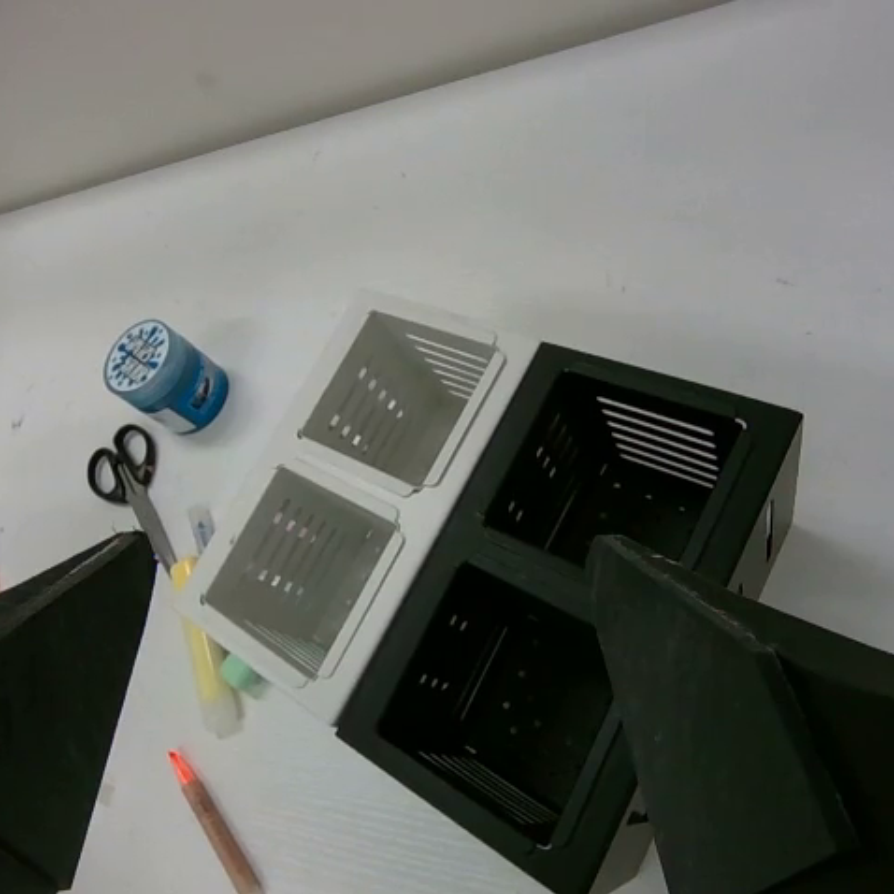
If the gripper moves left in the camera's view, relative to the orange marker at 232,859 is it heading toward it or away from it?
toward it
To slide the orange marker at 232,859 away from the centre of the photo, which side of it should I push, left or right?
right
